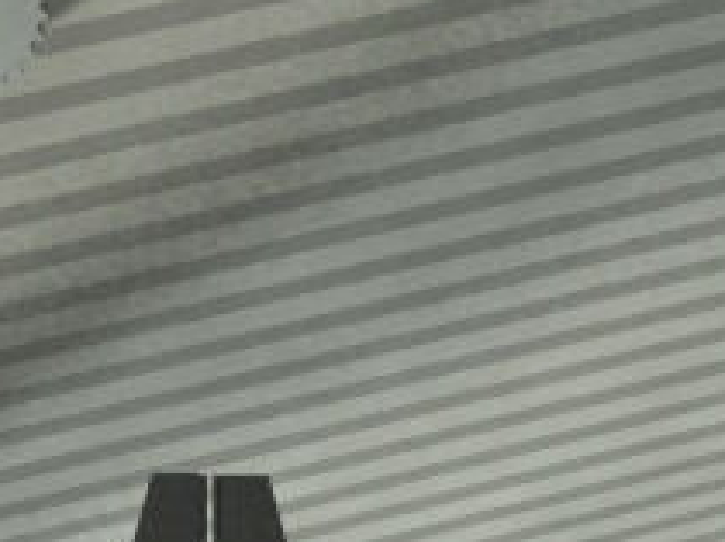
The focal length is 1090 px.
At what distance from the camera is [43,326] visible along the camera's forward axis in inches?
10.00

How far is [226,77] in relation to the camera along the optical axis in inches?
9.13

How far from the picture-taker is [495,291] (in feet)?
0.947

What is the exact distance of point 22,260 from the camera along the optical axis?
0.242 meters

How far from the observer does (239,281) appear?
263 mm

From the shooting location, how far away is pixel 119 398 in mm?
273
